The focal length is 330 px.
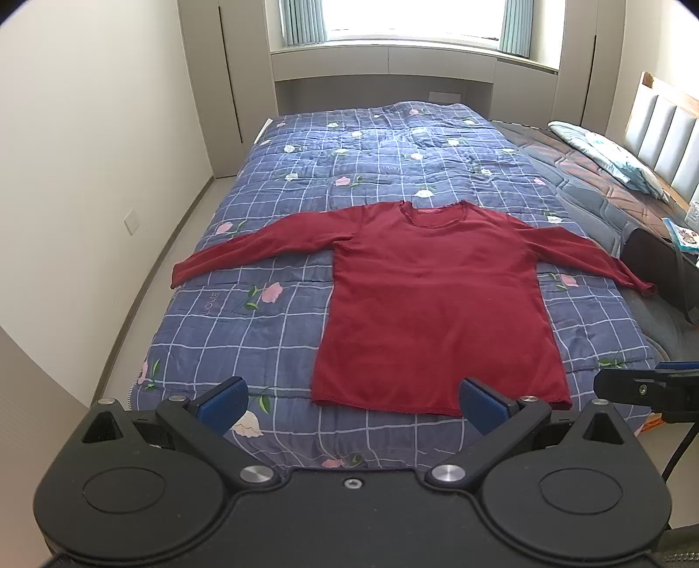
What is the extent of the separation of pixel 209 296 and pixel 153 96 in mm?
1481

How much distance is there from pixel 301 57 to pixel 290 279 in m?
1.689

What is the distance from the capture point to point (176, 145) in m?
1.579

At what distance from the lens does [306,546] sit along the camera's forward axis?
42 mm

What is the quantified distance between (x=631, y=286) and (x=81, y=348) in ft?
5.895

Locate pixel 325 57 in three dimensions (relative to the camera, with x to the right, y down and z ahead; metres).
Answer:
(-0.170, -1.446, 1.536)

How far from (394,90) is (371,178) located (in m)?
1.691

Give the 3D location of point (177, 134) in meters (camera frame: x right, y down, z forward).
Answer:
(-1.051, -0.998, 1.561)

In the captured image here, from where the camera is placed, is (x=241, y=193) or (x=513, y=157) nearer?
(x=241, y=193)

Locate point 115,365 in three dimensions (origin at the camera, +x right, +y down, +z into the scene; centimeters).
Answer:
(-104.6, 27.8, 113.8)

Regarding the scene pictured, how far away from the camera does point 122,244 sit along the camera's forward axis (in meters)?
1.212

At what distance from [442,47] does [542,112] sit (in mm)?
817

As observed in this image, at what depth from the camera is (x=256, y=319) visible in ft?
1.833

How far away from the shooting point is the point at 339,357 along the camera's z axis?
489 mm

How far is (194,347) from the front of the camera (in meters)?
0.516

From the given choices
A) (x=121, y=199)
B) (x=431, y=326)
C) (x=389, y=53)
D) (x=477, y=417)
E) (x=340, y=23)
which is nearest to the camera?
(x=477, y=417)

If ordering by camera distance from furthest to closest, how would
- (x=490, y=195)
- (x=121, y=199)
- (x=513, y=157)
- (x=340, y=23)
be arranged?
(x=340, y=23)
(x=121, y=199)
(x=513, y=157)
(x=490, y=195)

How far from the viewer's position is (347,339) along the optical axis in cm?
51.1

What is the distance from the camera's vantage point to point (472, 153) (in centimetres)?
99.5

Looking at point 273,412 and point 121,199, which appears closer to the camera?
point 273,412

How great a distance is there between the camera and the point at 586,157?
1161 mm

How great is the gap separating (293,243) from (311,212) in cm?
15.0

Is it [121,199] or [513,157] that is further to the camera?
[121,199]
